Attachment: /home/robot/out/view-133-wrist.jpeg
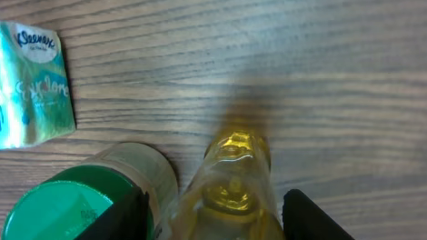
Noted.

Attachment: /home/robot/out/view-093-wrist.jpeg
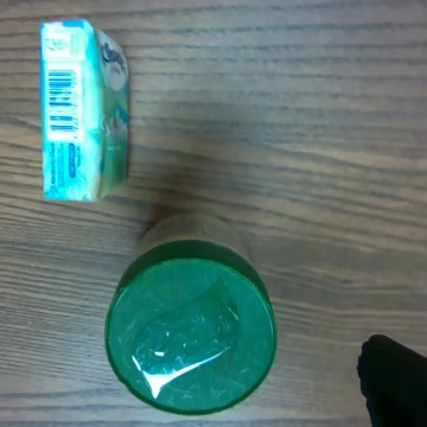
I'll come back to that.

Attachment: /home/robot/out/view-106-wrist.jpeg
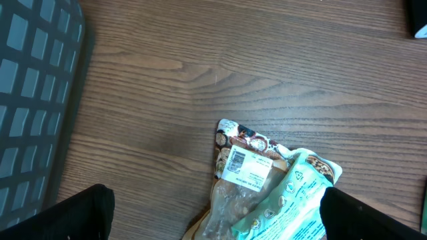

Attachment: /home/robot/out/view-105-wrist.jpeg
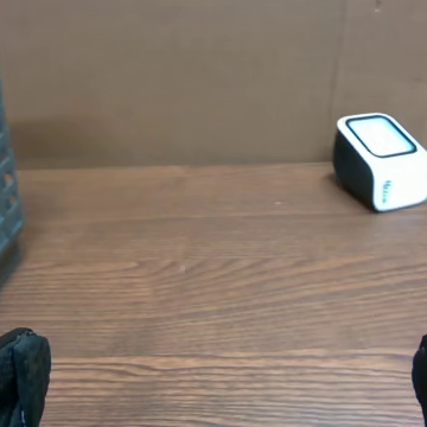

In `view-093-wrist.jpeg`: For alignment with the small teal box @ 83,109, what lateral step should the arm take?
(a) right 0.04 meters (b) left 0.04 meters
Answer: (b)
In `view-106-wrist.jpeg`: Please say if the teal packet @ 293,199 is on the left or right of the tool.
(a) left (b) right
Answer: (b)
